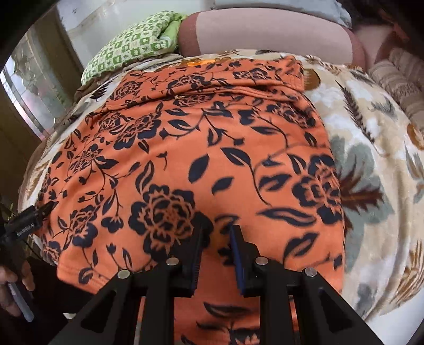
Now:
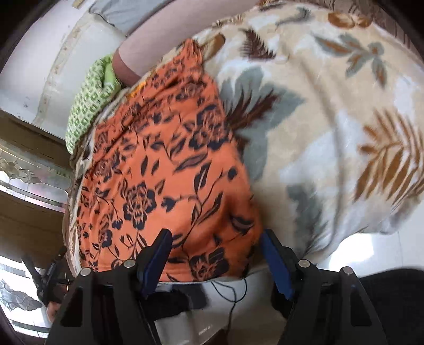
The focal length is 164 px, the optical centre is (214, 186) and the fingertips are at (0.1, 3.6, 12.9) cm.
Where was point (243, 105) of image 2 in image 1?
[353, 181]
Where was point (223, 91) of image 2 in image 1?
[332, 147]
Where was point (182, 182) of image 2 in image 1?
[269, 236]
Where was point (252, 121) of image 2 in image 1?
[356, 205]
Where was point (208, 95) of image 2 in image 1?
[323, 141]
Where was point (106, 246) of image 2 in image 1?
[81, 245]
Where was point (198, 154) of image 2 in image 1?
[303, 213]
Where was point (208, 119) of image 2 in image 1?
[323, 174]
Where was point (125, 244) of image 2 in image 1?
[114, 259]
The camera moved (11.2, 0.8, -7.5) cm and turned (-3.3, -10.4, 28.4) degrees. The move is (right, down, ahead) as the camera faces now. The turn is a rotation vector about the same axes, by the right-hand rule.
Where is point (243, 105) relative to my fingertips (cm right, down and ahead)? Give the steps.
In image 1: (353, 181)
Lens distortion: too large to triangulate
Estimated depth ≈ 17.2 cm
Right of the camera ≈ 3.5 cm
Down from the camera ≈ -9.4 cm
From the fingertips = (right, down, depth) - fingertips = (3.5, -9.4, 17.2) - (0.1, 3.6, 12.9) = (3.4, -13.0, 4.3) cm
Is that point where the fingertips would close? no
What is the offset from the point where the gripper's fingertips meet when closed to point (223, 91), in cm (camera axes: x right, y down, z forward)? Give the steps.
In image 1: (332, 147)
Lens distortion: too large to triangulate
Estimated depth ≈ 19.7 cm
Right of the camera ≈ 1.2 cm
Down from the camera ≈ -12.9 cm
From the fingertips = (right, down, depth) - fingertips = (1.2, -12.9, 19.7) - (0.1, 3.6, 12.9) = (1.1, -16.5, 6.8) cm
Is that point where the fingertips would close? no
